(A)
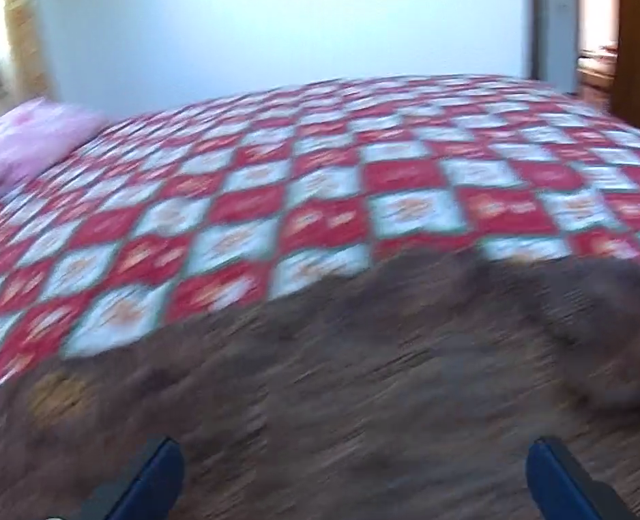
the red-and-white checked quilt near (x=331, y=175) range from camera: 51.6 cm
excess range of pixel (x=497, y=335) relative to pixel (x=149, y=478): 16.0 cm
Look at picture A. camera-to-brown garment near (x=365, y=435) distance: 19.4 cm
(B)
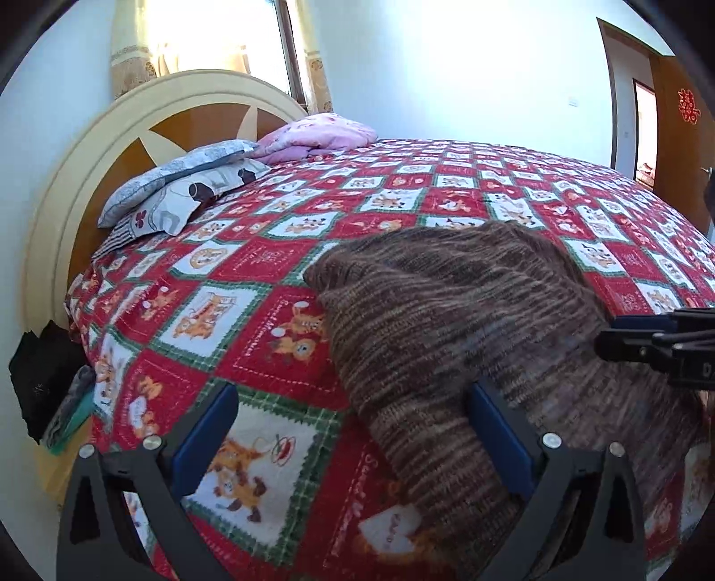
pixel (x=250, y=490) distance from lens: 10.8 cm
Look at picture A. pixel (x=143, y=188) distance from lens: 59.0 cm
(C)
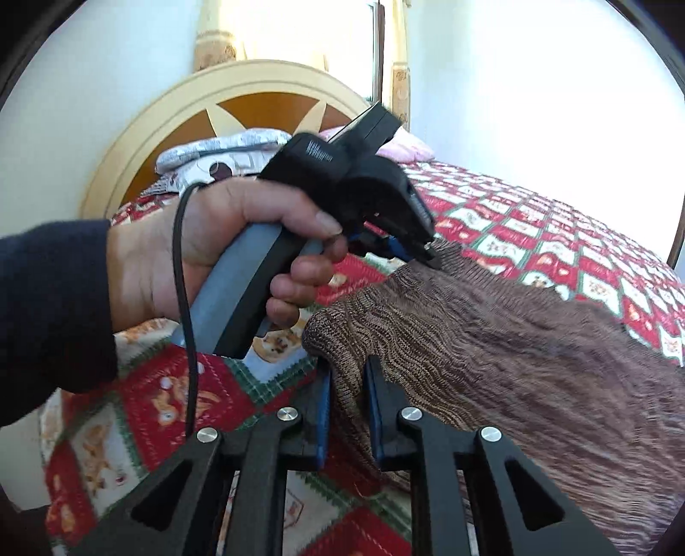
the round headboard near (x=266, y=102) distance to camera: 94.8 cm
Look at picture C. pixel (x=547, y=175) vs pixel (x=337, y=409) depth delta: 131.0 cm
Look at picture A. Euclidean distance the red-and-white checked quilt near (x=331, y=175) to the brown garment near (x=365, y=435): 37.6 cm
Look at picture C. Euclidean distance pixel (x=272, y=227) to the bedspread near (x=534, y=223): 60.4 cm
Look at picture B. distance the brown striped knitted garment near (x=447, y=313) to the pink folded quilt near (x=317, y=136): 108.5 cm
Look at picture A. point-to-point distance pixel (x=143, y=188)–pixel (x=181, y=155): 14.9 cm
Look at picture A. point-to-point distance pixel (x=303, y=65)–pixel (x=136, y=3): 97.2 cm
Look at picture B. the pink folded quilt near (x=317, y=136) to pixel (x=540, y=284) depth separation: 80.6 cm
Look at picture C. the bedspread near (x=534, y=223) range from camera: 47.9 cm
